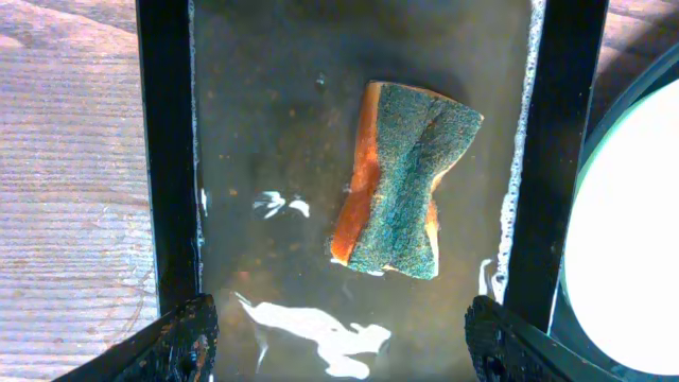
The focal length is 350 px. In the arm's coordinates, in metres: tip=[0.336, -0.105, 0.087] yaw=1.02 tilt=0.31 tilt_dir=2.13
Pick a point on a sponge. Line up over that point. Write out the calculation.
Sponge: pixel (418, 127)
Going straight down, the gripper lands at: (315, 223)
Offset right in the image ~ 0.044 m
Offset up in the image ~ 0.051 m
Image right, in the arm's axes = (cos(yaw), sin(yaw)) = (cos(1.02), sin(1.02)) = (0.523, 0.852)
Image up, in the arm's axes = (-sin(yaw), cos(yaw)) = (-0.852, 0.523)
Move = offset right * image right + offset up * image up = 0.044 * (0.523, 0.852) + 0.051 * (-0.852, 0.523) = (-0.020, 0.064) m
New position = tip + move = (0.336, -0.105) + (-0.020, 0.064) = (0.316, -0.041) m
Distance to move = sqrt((-0.020)**2 + 0.064**2) = 0.067 m
Lined up already (within 0.02 m)? 0.067 >= 0.02, so no
